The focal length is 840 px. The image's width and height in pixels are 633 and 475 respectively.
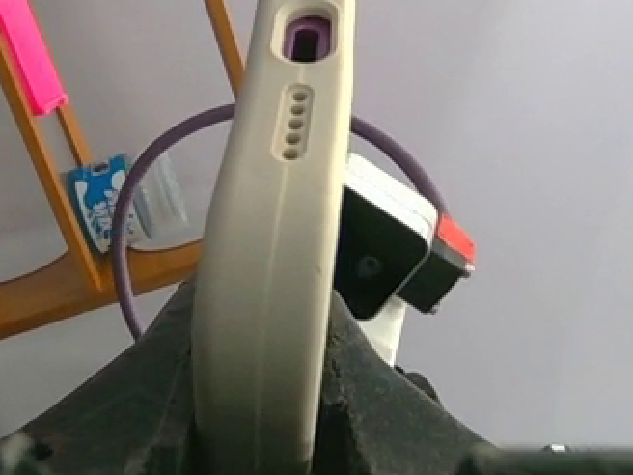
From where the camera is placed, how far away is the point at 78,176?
0.57 m

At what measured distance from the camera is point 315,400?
84mm

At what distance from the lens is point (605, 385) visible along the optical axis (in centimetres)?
81.8

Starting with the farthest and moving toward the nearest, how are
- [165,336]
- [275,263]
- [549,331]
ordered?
[549,331], [165,336], [275,263]

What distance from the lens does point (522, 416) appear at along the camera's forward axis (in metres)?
0.81

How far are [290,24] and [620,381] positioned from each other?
792mm

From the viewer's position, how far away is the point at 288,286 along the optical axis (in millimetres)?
81

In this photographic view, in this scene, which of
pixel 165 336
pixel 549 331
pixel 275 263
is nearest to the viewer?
pixel 275 263

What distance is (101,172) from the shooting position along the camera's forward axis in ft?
1.89

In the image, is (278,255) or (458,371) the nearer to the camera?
(278,255)

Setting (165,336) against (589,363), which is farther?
(589,363)

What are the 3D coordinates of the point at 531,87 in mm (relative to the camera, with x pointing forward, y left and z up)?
(759, -194, 136)

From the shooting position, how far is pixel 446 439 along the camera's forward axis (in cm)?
8.2

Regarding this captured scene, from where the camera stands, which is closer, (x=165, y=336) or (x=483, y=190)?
(x=165, y=336)

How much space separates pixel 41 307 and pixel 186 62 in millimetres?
276

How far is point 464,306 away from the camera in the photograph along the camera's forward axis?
78.7 cm

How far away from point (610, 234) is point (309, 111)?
0.75 metres

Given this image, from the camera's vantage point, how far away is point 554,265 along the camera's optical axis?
0.79 m

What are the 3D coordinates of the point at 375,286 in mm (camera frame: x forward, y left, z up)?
(274, -19, -16)

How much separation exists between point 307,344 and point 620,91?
0.75m

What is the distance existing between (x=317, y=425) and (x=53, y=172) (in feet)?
1.53

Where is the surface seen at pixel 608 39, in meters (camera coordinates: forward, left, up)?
(0.759, -0.263, 0.179)
